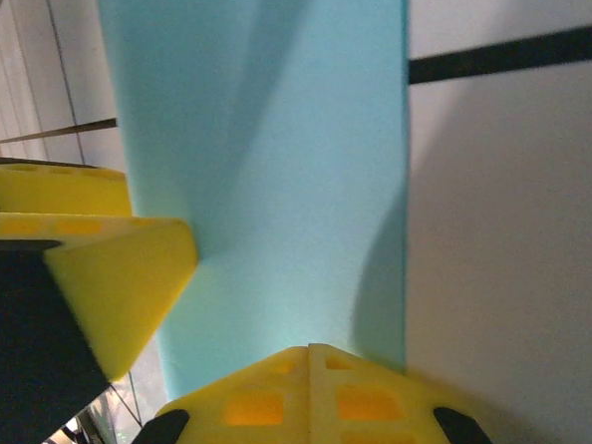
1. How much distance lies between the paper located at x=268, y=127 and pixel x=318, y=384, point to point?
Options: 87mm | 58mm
58mm
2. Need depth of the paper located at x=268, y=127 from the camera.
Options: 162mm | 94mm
94mm
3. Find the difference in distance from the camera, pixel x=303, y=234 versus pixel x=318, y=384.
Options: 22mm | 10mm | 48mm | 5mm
22mm
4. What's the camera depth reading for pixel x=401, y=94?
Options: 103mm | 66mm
66mm
